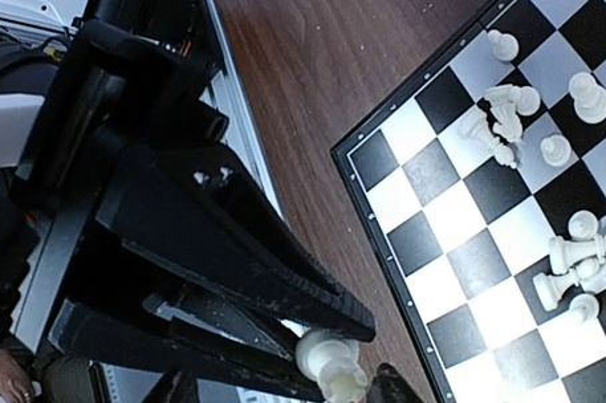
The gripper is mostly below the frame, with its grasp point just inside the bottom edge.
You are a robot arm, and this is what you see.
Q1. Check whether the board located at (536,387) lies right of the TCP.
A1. yes

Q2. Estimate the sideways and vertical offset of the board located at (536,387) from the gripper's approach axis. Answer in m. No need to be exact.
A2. right by 0.14 m; down by 0.11 m

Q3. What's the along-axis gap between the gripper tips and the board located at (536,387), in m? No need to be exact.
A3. 0.06 m

